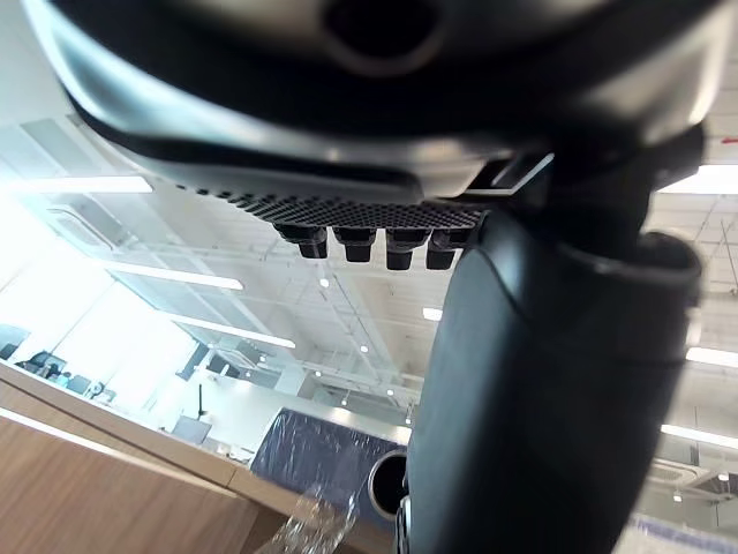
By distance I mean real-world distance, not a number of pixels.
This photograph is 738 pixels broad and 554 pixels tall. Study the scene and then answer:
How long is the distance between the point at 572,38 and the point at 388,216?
1.59 inches

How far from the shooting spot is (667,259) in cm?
4.5

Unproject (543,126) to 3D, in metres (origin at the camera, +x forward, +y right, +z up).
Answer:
(0.044, 0.021, 0.022)

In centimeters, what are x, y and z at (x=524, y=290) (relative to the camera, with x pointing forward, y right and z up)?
(4.8, 2.0, 0.1)

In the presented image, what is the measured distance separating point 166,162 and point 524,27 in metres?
0.052

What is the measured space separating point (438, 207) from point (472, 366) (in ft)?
0.098

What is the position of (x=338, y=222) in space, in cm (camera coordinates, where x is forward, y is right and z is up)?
(7.9, -1.0, 1.7)

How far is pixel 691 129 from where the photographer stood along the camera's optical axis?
1.80 inches

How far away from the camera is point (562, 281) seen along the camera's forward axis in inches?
1.82

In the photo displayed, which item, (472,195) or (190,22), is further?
(472,195)

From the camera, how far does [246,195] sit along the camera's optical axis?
6.4cm

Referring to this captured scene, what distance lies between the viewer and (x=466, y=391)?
0.055 meters

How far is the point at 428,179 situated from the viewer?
0.178 feet

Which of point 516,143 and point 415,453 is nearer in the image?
point 516,143

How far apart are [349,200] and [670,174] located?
0.161ft

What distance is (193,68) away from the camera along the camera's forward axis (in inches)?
1.60

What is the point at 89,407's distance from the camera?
359 millimetres

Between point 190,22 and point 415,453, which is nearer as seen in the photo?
point 190,22

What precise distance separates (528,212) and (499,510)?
0.146ft

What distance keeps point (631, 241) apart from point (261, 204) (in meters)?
0.065

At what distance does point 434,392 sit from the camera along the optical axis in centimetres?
6.7
